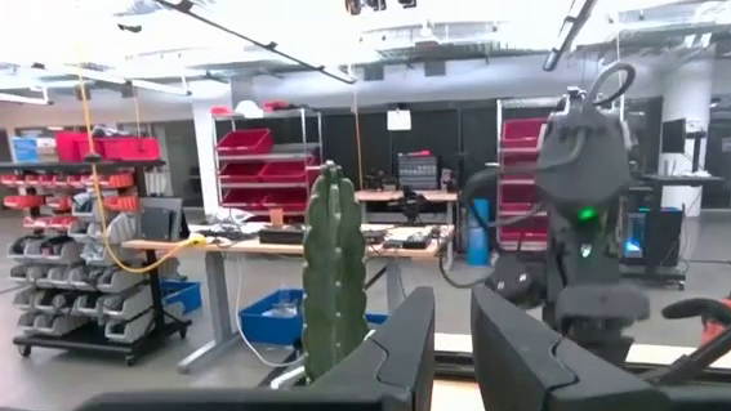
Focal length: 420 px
The gap from the gripper tips to the green cactus at column 337, row 327 is around 311 millimeters.
